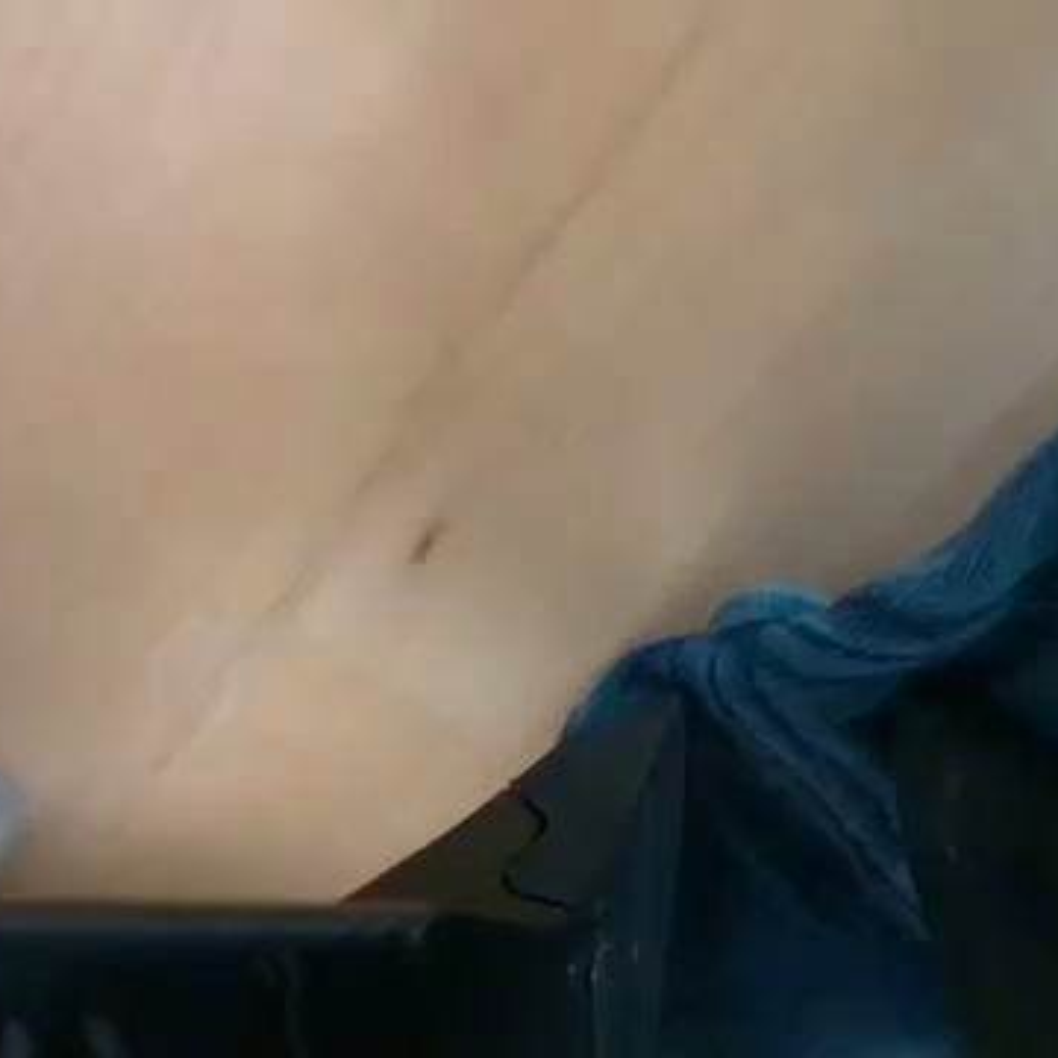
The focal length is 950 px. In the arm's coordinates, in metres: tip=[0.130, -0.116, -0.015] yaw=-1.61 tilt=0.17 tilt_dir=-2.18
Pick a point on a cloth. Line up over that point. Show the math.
Cloth: at (794, 771)
Going straight down, the gripper lands at: (758, 703)
Offset right in the image: about 0.002 m
Offset up in the image: about -0.003 m
Image right, in the arm's axes = (cos(yaw), sin(yaw)) = (cos(-1.61), sin(-1.61)) = (-0.039, -0.999)
Image up, in the arm's axes = (-sin(yaw), cos(yaw)) = (0.999, -0.039)
Move = offset right * image right + offset up * image up = 0.002 * (-0.039, -0.999) + (-0.003) * (0.999, -0.039) = (-0.003, -0.002) m
New position = tip + move = (0.130, -0.116) + (-0.003, -0.002) = (0.127, -0.118) m
Length of the move = sqrt((-0.003)^2 + (-0.002)^2) = 0.004 m
Lined up before moving (within 0.02 m)? 0.004 < 0.02, so yes
